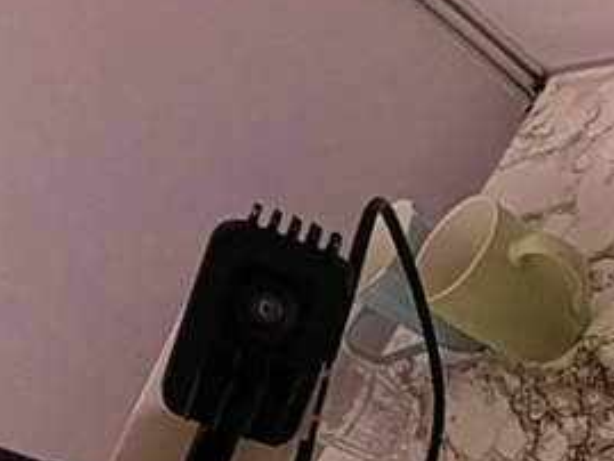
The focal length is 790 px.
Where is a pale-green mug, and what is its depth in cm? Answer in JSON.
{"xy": [512, 284], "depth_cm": 47.6}
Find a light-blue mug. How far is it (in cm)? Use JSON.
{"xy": [384, 295], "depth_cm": 55.5}
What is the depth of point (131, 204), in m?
0.699
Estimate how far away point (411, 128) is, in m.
0.808
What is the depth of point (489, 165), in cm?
85.0
